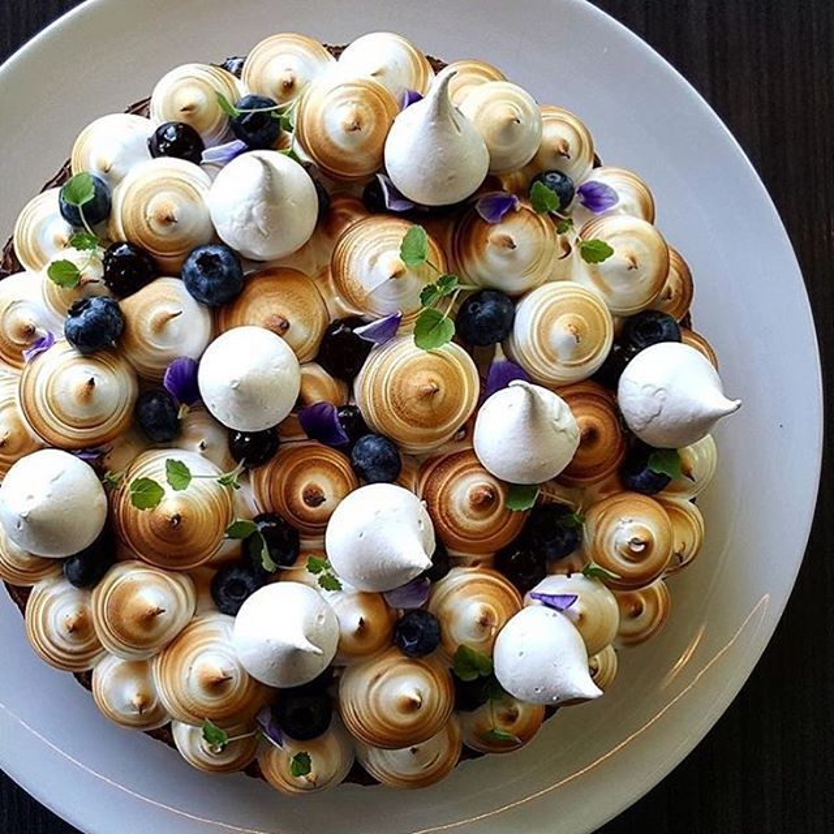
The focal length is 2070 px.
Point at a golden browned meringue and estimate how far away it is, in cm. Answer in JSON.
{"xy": [417, 392], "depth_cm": 52.7}
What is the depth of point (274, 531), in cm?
53.6
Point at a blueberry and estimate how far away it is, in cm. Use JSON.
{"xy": [213, 274], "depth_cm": 53.1}
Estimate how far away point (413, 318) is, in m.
0.538
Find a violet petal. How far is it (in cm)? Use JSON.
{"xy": [323, 424], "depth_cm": 53.6}
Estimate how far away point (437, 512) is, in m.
0.537
